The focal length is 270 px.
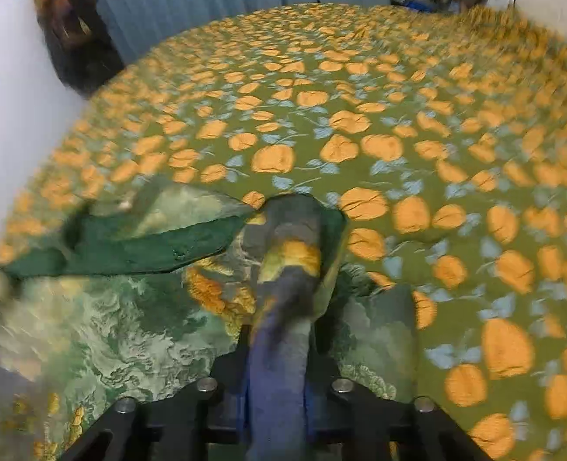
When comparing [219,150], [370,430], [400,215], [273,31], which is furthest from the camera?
[273,31]

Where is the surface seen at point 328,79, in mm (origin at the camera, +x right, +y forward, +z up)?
(81, 418, 269)

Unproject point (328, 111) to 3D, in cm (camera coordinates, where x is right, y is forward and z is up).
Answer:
(6.3, 34.8, 16.8)

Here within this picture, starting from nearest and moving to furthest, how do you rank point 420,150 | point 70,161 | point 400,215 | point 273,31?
point 400,215 → point 420,150 → point 70,161 → point 273,31

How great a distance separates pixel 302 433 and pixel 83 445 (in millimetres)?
64

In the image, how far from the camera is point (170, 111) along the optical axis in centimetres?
45.5

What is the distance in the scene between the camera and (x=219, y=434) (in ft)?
0.186

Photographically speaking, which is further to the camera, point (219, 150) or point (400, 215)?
point (219, 150)

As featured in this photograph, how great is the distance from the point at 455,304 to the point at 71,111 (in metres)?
2.528

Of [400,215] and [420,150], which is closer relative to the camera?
[400,215]

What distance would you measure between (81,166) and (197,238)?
1.414 feet

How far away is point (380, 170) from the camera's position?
0.861ft

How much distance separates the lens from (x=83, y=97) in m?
1.615

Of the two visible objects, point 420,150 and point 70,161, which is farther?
point 70,161

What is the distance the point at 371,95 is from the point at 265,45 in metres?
0.451

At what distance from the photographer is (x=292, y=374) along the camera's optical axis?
0.079m

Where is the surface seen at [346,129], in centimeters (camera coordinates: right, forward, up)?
(7.9, 31.3, 12.7)

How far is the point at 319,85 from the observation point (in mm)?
404

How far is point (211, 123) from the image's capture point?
38.4 centimetres

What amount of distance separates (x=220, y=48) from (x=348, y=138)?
70.8 centimetres

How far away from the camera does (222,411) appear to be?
63 millimetres

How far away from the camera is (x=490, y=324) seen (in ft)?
0.482

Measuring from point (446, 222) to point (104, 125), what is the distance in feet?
2.422
